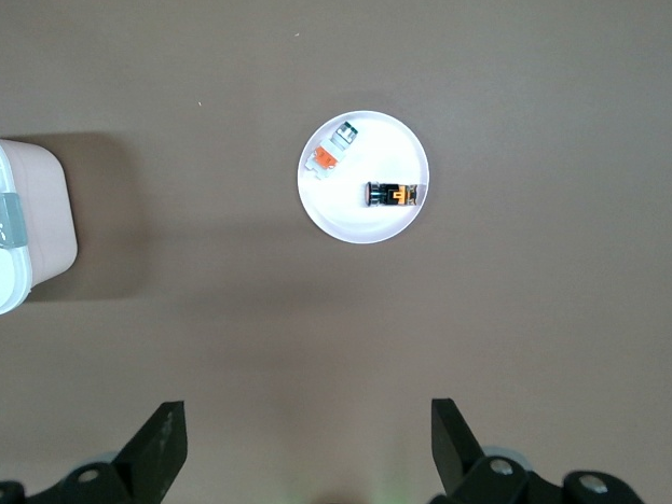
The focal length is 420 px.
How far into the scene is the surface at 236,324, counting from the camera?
661mm
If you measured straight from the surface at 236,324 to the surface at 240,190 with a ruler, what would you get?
212mm
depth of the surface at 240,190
620mm
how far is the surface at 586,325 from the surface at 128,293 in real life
712mm
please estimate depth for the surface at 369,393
670mm
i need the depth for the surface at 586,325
625mm
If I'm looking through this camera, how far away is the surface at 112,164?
624mm
